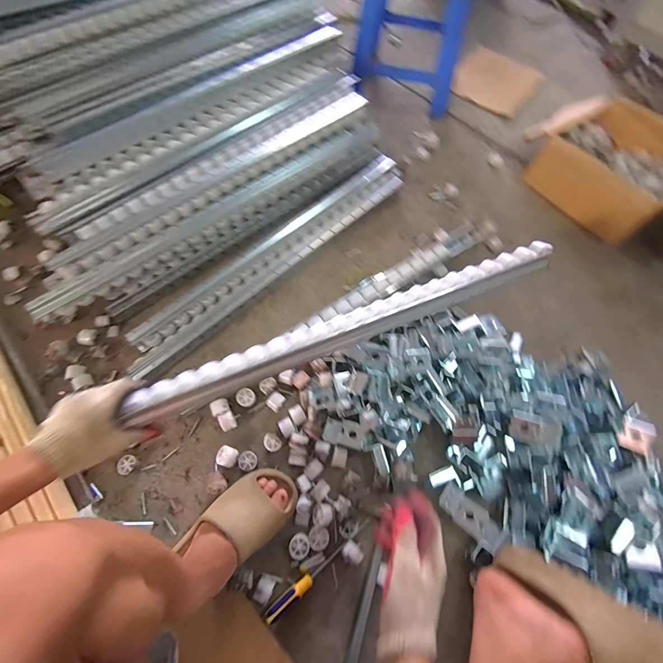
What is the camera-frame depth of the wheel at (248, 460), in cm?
64.6
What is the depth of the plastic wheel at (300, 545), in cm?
59.2
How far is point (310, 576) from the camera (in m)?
0.57
